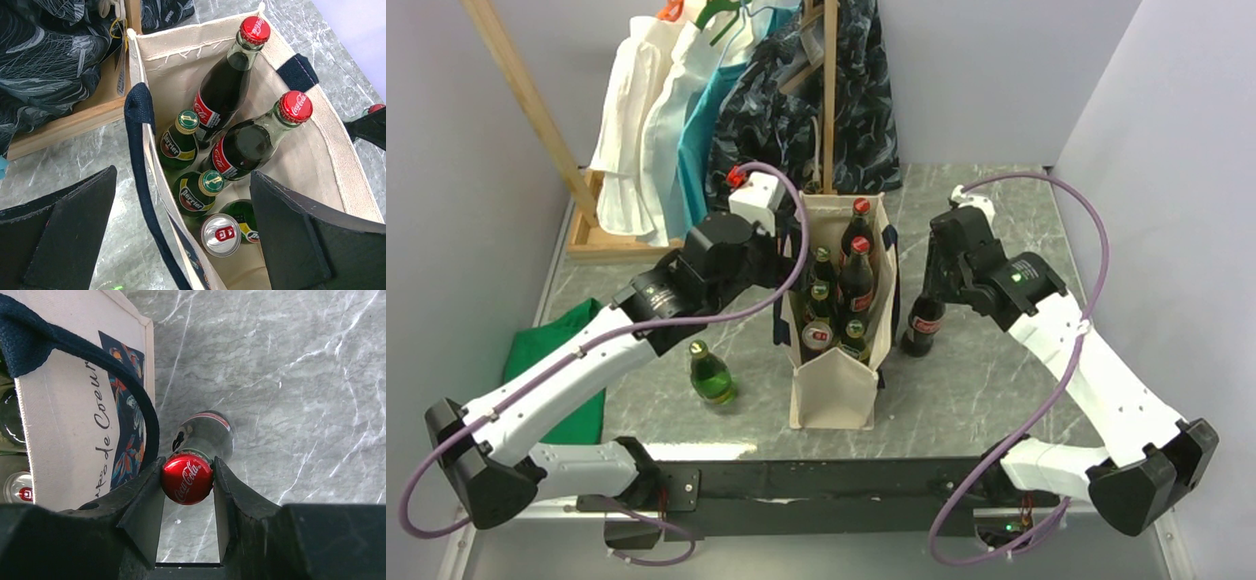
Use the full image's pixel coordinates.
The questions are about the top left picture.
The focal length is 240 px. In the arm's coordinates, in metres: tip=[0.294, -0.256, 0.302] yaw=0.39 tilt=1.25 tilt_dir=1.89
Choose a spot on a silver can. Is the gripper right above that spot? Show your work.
Silver can: at (220, 234)
Spot straight below the gripper: (157, 213)
Error right in the image: about 0.073 m
Error up in the image: about -0.034 m
Image right, in the arm's axes = (cos(yaw), sin(yaw)) = (cos(0.39), sin(0.39)) = (0.925, 0.380)
Image up, in the arm's axes = (-sin(yaw), cos(yaw)) = (-0.380, 0.925)
Move = error right * image right + error up * image up = 0.073 * (0.925, 0.380) + (-0.034) * (-0.380, 0.925) = (0.080, -0.004) m
Target = tip + move = (0.294, -0.256) + (0.080, -0.004) = (0.374, -0.260) m
Distance to move = sqrt(0.080^2 + (-0.004)^2) = 0.080 m
Lined up (within 0.02 m)? 0.080 >= 0.02, so no
